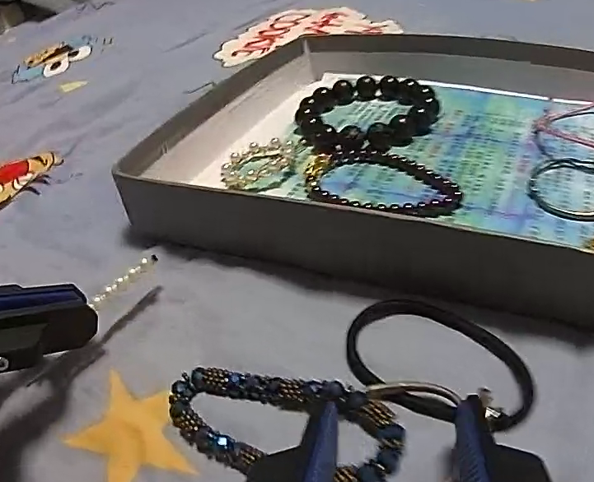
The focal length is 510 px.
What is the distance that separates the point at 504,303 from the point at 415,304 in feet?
0.098

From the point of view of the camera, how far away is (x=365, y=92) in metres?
0.308

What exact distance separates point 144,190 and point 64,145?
0.182 metres

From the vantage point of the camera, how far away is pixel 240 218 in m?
0.190

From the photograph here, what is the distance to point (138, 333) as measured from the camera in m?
0.186

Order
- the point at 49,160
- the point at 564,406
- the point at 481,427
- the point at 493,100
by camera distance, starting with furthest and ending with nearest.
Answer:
the point at 49,160, the point at 493,100, the point at 564,406, the point at 481,427

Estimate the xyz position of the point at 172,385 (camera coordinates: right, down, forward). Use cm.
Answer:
(-4.3, 4.7, 16.2)

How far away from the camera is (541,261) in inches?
5.38

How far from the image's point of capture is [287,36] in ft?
1.396

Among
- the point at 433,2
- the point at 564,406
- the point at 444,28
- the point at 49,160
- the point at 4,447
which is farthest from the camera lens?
the point at 433,2

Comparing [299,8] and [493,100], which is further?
[299,8]

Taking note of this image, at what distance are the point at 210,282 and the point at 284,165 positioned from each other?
3.45 inches

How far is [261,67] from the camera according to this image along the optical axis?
0.316 metres

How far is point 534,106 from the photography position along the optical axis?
0.884 feet

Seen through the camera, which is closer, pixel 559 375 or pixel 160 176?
pixel 559 375

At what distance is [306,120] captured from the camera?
274mm

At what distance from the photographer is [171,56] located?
1.451 ft

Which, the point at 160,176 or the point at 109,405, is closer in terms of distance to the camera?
the point at 109,405

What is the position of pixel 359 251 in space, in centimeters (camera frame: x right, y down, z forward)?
(2.1, 0.3, 17.1)

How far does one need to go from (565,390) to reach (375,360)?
6.0 centimetres

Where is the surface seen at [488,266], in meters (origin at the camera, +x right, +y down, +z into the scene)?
(0.058, 0.007, 0.148)

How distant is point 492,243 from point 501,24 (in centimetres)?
34.9

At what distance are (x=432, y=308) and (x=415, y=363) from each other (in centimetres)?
2.1
